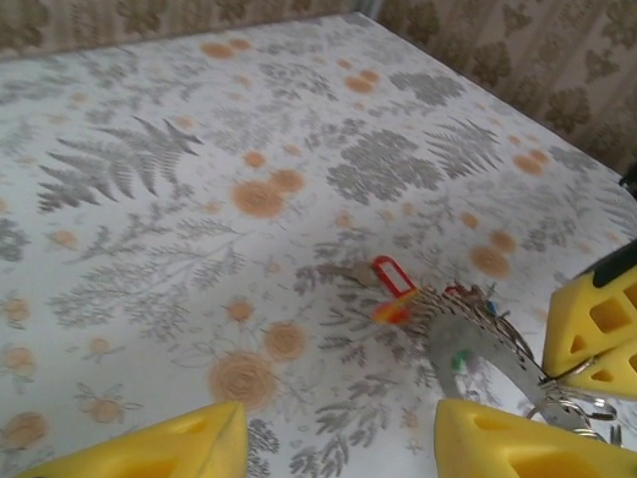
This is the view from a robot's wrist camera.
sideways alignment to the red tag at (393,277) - right 1.9 inches
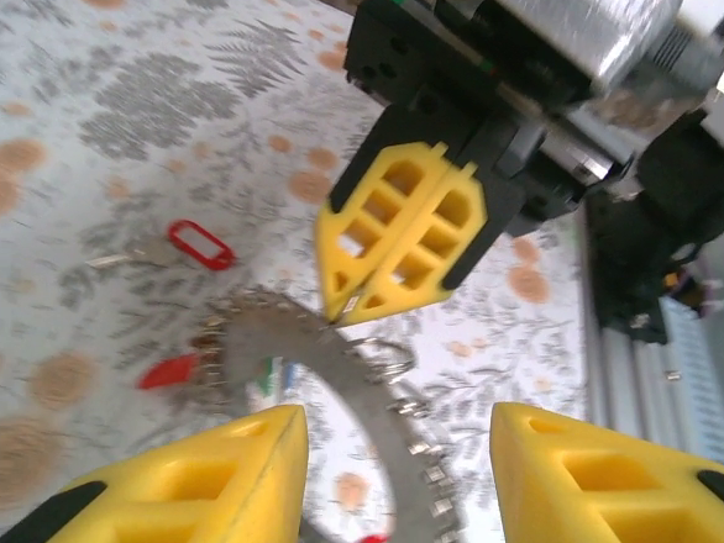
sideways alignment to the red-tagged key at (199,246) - left 5.2 inches
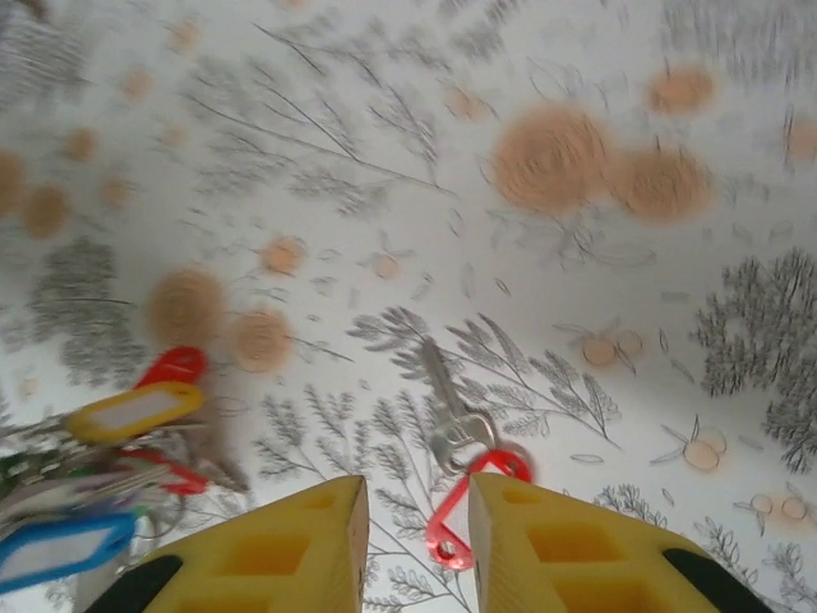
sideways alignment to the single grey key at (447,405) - right 0.5 inches
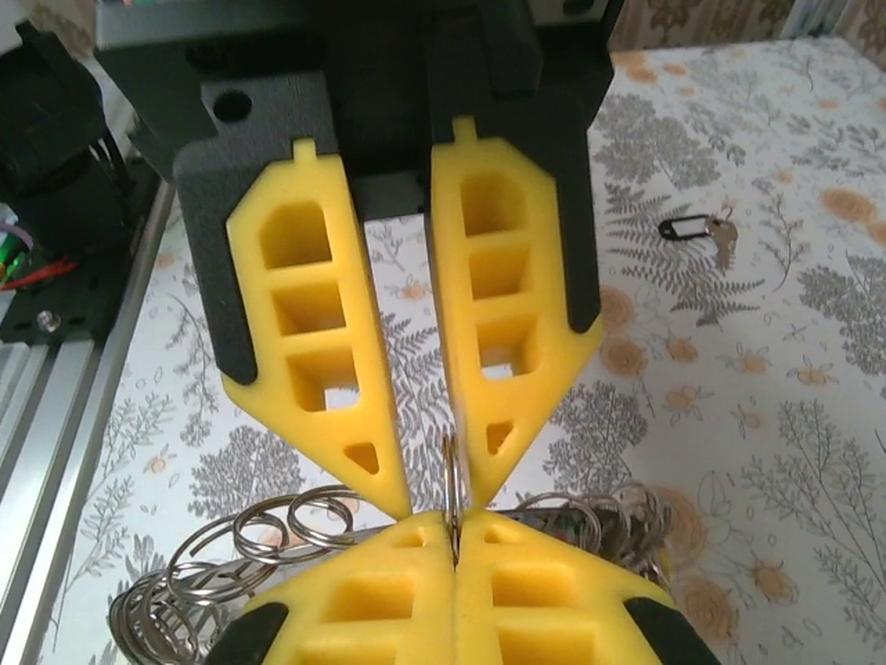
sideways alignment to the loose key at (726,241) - right 8.4 inches
